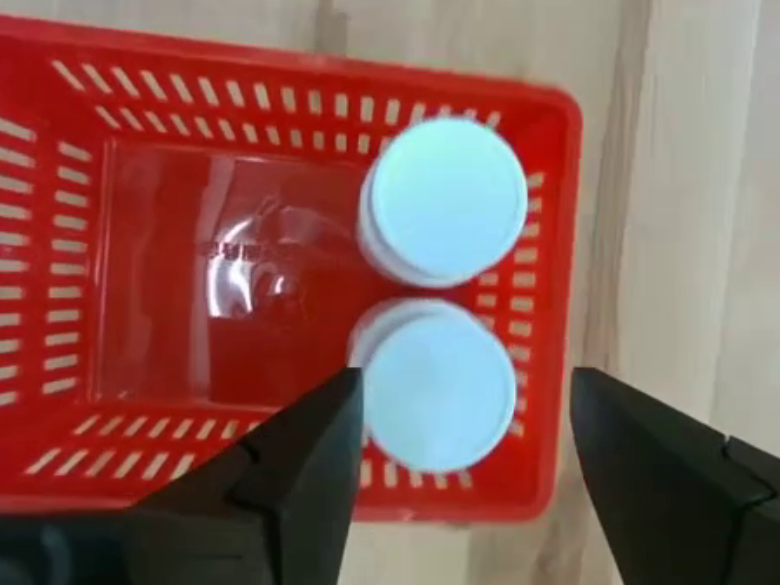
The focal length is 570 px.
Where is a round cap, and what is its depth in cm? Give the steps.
Position in the image: (448, 180)
Endpoints: (393, 141), (505, 253)
Size in pixels = √((505 − 393)² + (253 − 141)²) = 158 px
Real size ≈ 3.7 cm
Depth = focal length × real size / size in pixels = 570 × 3.7 / 158 = 13.3 cm
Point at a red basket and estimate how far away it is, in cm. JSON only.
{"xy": [148, 284], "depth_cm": 18.2}
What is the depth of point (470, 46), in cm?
19.6
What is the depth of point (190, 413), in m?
0.183
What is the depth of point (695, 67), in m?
0.208
